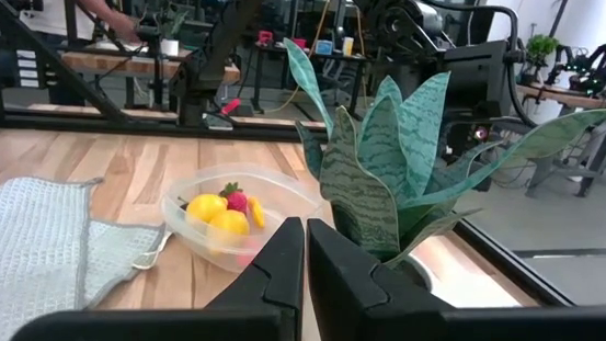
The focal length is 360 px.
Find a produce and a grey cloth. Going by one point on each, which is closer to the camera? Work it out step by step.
Produce: pixel (206, 206), depth ≈ 39.7 cm
Grey cloth: pixel (29, 261), depth ≈ 33.4 cm
Depths: 33.4 < 39.7
Closer to the camera: grey cloth
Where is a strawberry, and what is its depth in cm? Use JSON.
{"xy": [232, 193], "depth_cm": 45.5}
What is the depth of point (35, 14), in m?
1.660
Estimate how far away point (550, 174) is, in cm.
326.9
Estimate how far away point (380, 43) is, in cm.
40.6
